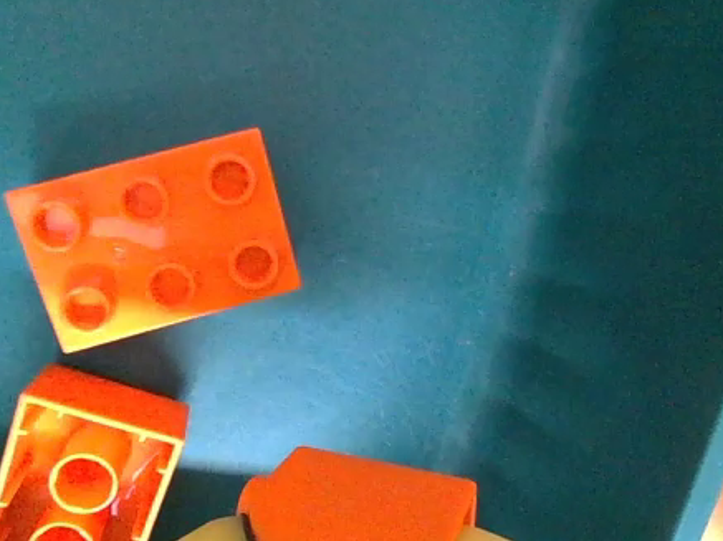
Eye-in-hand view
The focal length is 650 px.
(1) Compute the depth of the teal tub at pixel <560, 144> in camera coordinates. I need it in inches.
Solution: 5.7 in.
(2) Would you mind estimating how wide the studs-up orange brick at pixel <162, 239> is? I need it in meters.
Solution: 0.031 m.
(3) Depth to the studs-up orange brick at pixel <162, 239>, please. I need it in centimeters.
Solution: 12.0 cm.
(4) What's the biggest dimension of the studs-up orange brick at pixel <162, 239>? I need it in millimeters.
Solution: 47 mm.
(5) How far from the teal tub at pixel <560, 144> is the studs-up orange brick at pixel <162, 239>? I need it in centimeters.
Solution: 8.9 cm.
